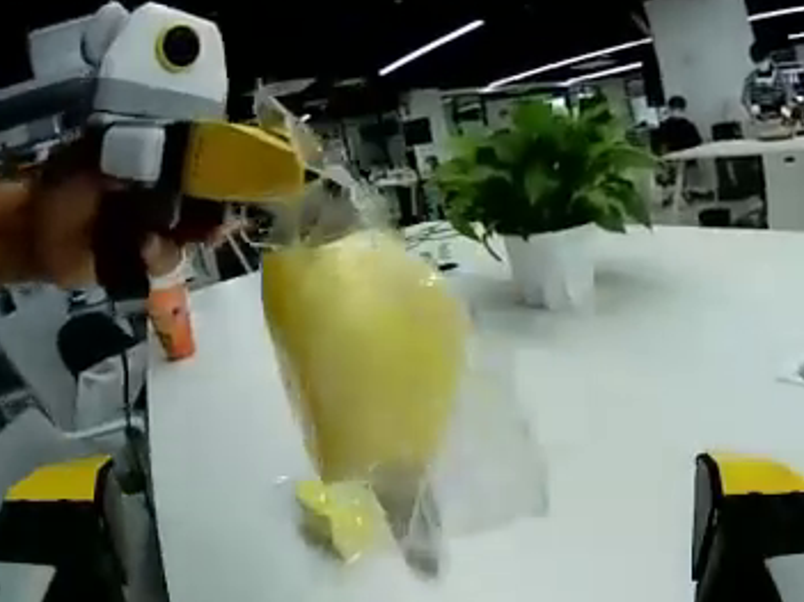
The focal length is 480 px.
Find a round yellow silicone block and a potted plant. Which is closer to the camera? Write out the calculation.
Round yellow silicone block: pixel (367, 323), depth: about 11.8 cm
Potted plant: pixel (539, 181), depth: about 66.3 cm
Depths: 11.8 < 66.3
Closer: round yellow silicone block
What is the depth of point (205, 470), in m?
0.472
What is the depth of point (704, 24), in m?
4.354
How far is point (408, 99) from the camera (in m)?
5.636
